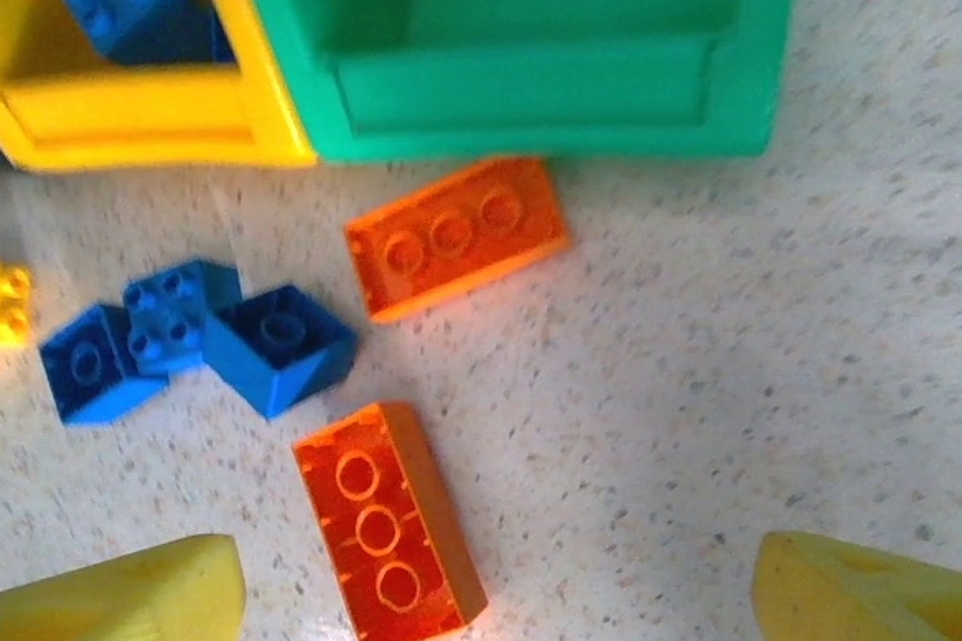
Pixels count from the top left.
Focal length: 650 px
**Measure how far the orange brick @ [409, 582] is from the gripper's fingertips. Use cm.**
9.1 centimetres

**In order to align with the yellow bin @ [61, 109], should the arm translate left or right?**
Left

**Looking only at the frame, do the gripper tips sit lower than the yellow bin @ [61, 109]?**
Yes

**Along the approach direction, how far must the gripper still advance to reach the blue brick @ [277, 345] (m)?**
0.097 metres

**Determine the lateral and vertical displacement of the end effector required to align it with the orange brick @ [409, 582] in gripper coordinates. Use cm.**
Left 2.3 centimetres; down 6.7 centimetres

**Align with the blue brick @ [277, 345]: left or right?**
Left

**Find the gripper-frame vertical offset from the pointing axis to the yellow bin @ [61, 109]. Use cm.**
Up 4.5 centimetres

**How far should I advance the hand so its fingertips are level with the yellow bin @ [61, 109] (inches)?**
5.6 inches

